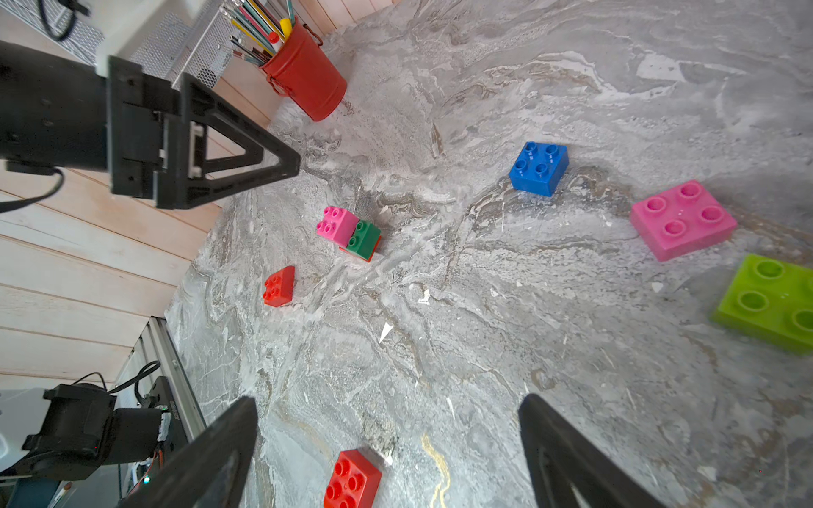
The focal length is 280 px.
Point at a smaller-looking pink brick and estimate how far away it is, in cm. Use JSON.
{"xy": [337, 226], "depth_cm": 28.3}
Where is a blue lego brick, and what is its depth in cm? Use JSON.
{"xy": [540, 164], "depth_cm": 22.0}
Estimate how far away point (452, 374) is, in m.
0.223
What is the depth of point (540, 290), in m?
0.210
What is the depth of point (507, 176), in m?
0.261
